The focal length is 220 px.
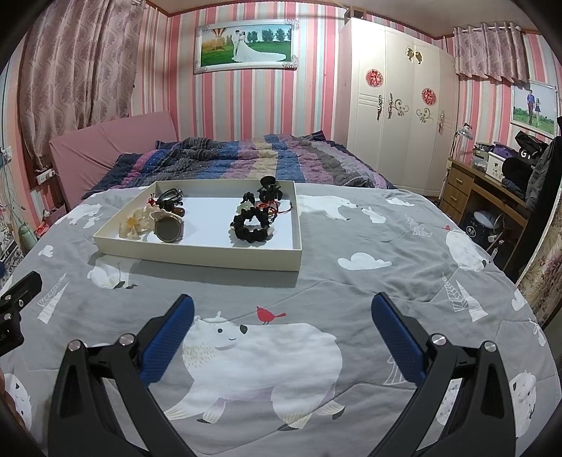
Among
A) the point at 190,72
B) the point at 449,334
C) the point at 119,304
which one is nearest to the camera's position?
the point at 449,334

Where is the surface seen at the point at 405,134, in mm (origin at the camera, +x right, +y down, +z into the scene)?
(1469, -1142, 2071)

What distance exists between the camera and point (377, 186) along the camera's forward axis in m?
1.17

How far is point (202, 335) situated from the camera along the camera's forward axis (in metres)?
0.18

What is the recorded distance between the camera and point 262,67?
2174 millimetres

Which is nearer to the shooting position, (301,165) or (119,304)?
(119,304)

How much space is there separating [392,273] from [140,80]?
2899 mm

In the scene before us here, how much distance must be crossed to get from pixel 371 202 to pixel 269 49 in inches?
108.44

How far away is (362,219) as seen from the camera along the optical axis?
389mm

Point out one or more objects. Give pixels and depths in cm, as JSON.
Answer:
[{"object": "cream fabric flower", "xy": [132, 225], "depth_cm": 31.2}, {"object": "cream strap", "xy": [168, 228], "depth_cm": 29.7}, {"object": "black scrunchie", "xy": [251, 228], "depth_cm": 34.6}, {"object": "white wardrobe", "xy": [393, 105], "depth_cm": 190.2}, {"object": "shallow cream tray", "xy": [197, 254], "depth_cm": 25.7}]

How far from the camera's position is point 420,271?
26.7cm

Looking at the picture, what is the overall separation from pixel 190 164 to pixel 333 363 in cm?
161.2

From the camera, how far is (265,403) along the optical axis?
0.13m

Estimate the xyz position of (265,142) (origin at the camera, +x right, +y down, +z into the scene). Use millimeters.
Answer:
(-184, -1021, 2341)

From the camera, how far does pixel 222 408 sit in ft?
0.41

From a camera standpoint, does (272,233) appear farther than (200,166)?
No

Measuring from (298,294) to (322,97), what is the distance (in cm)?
288.3

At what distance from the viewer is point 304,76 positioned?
7.405 feet
